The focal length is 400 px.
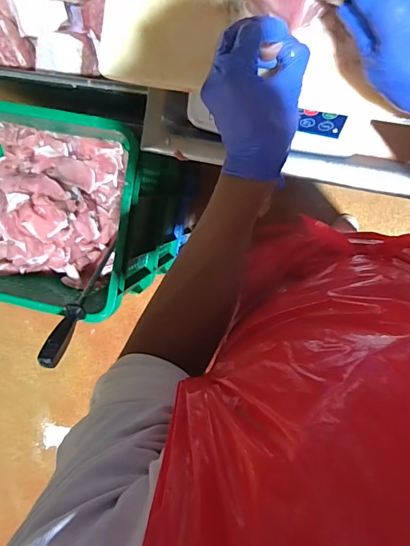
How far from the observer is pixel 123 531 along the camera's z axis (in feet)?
0.618

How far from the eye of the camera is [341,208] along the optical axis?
1.390 meters

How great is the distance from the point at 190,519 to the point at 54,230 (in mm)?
717

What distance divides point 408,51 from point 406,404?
23.6 centimetres

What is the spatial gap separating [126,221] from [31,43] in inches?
21.14

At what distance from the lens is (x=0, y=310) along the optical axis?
164.3 centimetres

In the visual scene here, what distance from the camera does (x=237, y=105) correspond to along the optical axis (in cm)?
32.8

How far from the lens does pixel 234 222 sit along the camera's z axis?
1.294 ft

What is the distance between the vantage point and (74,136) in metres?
0.869

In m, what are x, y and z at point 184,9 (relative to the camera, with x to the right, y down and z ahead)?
(-0.020, -0.257, 0.388)

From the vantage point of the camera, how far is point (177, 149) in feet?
1.850

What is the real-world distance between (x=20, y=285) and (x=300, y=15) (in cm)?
70.7

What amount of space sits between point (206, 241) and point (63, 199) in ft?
1.646

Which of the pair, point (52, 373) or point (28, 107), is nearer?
point (28, 107)

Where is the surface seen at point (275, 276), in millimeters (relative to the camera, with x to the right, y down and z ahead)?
(77, 4, 439)

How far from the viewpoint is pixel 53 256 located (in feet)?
2.832

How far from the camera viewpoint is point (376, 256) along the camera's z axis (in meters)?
0.386

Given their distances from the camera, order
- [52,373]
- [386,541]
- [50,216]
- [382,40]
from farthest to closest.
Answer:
[52,373] > [50,216] > [382,40] > [386,541]

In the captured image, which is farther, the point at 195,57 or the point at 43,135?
the point at 43,135

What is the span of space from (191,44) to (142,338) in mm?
295

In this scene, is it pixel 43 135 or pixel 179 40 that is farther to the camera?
pixel 43 135

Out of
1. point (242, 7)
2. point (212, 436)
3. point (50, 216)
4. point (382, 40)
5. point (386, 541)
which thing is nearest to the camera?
point (386, 541)

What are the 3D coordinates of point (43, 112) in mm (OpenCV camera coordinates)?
(-276, -274, 681)
